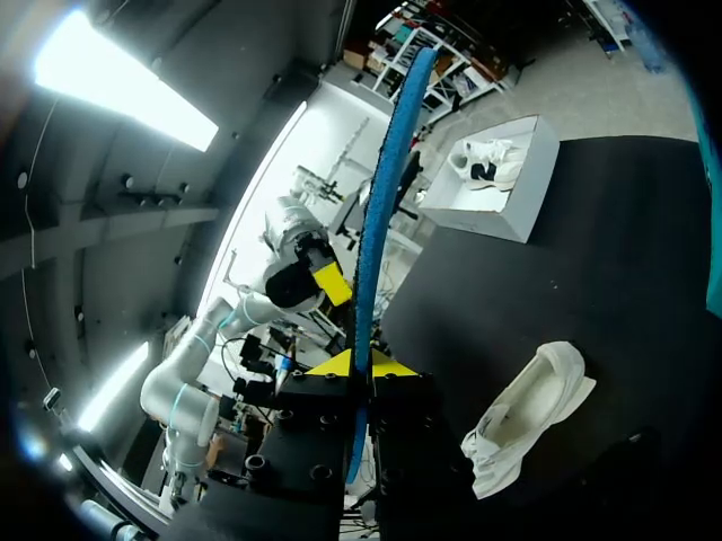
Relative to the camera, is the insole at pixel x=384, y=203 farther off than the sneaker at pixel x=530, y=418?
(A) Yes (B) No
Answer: B
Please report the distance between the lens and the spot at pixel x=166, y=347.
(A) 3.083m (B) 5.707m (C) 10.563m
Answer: A
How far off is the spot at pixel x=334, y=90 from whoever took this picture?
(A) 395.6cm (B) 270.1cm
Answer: A
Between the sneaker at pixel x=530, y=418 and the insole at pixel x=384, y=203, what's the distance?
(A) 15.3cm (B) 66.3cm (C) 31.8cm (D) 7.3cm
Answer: C
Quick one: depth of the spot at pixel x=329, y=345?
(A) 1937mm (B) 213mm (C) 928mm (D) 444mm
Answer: A
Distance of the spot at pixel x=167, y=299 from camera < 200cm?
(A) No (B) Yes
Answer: A
